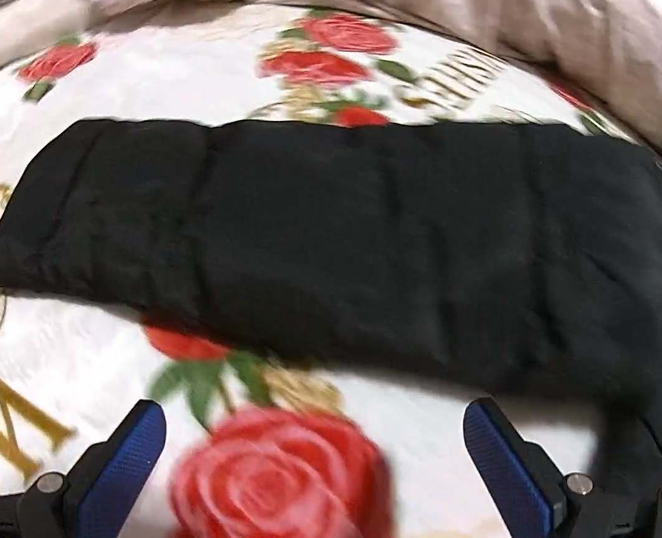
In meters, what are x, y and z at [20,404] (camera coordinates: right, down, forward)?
(-0.157, 0.066, 0.137)

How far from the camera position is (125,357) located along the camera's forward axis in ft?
0.535

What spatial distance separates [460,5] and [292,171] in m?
0.425

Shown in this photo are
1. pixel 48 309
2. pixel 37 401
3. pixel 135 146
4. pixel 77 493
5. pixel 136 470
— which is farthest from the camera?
pixel 135 146

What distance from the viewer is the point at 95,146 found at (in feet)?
0.654

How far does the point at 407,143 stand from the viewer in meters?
0.237

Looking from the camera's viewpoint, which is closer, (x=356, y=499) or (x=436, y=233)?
(x=356, y=499)

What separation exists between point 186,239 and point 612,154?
27.8 cm

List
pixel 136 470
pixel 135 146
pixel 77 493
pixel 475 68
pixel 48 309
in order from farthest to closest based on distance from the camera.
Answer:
pixel 475 68 → pixel 135 146 → pixel 48 309 → pixel 136 470 → pixel 77 493

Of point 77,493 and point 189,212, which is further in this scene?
point 189,212

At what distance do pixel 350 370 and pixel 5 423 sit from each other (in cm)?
18.4

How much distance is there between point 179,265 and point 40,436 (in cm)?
11.3

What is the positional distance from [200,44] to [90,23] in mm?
175

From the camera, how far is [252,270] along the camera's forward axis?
17.7 centimetres

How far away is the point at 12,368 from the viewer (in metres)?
0.145

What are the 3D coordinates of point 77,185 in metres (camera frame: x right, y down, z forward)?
(-0.146, -0.051, 0.183)

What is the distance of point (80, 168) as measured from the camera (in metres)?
0.189

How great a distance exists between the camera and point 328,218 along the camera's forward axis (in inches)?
7.85

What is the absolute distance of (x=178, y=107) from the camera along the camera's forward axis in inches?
10.91

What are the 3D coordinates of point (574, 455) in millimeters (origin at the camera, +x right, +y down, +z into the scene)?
(143, 105, 169)

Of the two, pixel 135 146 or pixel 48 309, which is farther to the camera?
pixel 135 146

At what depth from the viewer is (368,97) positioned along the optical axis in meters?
0.321

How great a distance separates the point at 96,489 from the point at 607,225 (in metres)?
0.269
